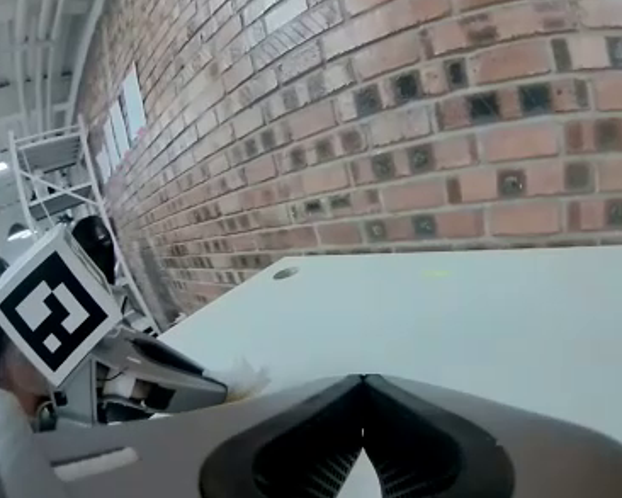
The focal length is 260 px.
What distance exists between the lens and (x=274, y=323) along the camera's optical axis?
36.0cm

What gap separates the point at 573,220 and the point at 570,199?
33mm

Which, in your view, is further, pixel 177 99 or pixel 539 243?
pixel 177 99

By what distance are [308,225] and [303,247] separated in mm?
65

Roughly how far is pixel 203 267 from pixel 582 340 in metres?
1.121

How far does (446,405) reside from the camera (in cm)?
6.9

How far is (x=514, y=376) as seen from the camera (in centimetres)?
14.7

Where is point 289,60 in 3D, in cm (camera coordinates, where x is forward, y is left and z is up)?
(46.2, 5.7, 38.1)

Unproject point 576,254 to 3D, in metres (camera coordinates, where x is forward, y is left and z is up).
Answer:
(0.244, -0.371, -0.007)

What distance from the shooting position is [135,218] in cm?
143.9

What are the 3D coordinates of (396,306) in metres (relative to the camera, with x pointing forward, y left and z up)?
(0.302, -0.105, -0.073)

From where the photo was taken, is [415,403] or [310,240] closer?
[415,403]

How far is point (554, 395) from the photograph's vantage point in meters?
0.115

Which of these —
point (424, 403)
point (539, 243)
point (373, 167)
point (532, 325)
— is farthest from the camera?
point (373, 167)

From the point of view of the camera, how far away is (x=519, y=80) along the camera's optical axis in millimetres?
244

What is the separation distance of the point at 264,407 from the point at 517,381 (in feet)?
0.612

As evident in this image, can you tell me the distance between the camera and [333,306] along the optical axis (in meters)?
0.355

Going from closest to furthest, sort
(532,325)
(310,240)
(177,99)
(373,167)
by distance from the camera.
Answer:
(532,325), (373,167), (310,240), (177,99)

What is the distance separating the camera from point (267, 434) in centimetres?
6.4

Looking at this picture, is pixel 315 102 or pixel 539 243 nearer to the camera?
pixel 539 243

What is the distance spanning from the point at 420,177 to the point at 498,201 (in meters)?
0.134

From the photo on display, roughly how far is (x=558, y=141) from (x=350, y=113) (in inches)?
13.48

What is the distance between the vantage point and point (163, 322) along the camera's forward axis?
1940 millimetres
